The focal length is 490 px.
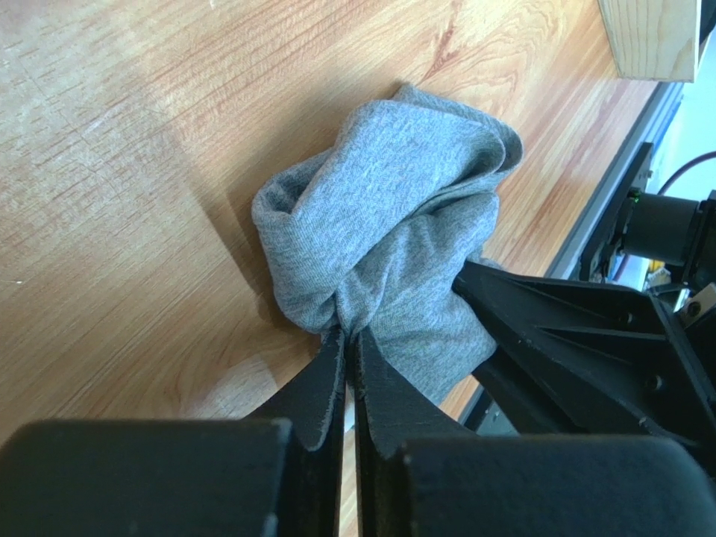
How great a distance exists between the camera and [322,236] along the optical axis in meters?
0.12

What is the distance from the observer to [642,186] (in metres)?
0.52

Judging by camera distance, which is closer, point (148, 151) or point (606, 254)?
point (148, 151)

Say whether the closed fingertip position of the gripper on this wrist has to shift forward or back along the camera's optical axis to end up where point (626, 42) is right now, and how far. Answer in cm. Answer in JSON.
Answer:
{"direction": "forward", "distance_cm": 16.9}

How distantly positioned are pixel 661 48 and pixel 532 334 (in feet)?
0.85

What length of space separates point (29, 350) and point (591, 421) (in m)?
0.15

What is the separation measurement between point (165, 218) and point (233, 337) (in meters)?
0.04

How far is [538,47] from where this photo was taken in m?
0.23

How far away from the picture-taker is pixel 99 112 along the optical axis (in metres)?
0.09

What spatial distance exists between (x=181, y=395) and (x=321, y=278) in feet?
0.15

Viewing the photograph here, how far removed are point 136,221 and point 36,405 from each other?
0.130 feet

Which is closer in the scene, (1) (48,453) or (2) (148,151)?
(1) (48,453)

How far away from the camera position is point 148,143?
0.09m

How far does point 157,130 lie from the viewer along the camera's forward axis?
0.312 ft

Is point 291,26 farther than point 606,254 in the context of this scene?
No

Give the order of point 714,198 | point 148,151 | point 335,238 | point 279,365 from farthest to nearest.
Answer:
point 714,198
point 279,365
point 335,238
point 148,151

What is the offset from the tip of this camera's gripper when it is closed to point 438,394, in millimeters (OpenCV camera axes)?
(29, 22, 13)

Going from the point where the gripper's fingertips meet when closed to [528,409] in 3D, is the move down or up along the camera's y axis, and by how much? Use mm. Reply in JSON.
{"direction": "down", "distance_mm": 27}

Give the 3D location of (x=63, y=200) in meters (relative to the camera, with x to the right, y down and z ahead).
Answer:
(-0.052, -0.012, 0.085)

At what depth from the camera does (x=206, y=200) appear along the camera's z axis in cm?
10.8

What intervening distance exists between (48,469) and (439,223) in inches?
5.32

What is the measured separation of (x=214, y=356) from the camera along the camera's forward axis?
4.84 inches

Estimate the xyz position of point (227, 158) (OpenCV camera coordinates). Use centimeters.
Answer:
(-3.0, -2.5, 11.0)

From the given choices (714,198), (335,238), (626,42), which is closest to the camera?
(335,238)

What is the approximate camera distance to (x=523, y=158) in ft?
0.85

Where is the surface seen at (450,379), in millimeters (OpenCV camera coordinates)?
(31, 37, 162)

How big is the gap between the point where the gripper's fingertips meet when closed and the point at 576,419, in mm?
77
